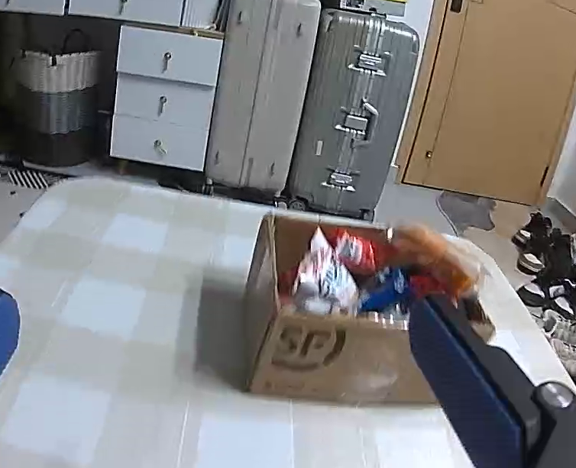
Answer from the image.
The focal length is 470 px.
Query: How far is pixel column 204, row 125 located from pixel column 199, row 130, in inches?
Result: 1.3 in
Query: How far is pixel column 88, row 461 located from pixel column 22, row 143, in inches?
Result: 79.0 in
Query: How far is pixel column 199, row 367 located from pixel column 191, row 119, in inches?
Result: 65.1 in
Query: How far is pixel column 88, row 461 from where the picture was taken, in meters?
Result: 0.361 m
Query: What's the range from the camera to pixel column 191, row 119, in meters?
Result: 1.988 m
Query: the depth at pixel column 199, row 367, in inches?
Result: 19.9 in
